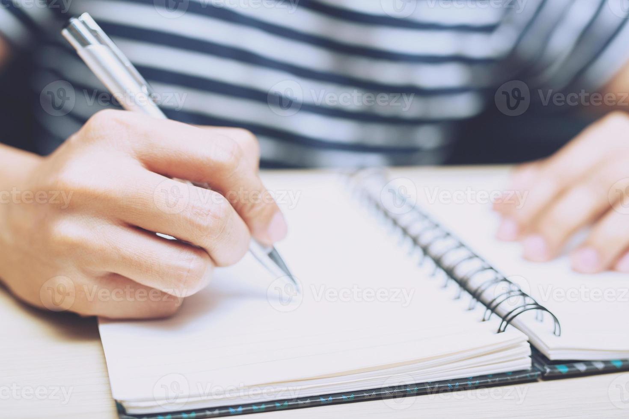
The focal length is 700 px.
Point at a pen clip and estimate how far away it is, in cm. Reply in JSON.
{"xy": [108, 44], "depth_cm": 24.1}
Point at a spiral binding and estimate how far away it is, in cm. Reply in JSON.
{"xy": [440, 256], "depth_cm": 26.2}
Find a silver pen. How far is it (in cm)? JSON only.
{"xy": [138, 100], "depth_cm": 24.7}
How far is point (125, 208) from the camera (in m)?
0.223
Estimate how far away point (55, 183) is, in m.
0.230
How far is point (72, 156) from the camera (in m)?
0.234
